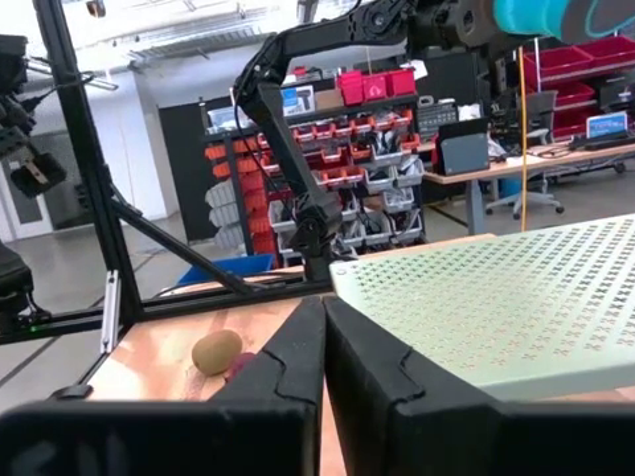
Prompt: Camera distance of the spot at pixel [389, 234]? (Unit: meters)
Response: 2.405 meters

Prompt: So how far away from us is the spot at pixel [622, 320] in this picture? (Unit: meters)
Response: 0.260 meters

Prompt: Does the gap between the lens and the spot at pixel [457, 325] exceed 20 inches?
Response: no

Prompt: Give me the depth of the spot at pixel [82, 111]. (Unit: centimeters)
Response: 67.9 centimeters

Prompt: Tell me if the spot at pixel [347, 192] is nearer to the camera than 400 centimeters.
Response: yes

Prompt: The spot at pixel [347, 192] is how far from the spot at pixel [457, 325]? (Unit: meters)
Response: 2.168 meters

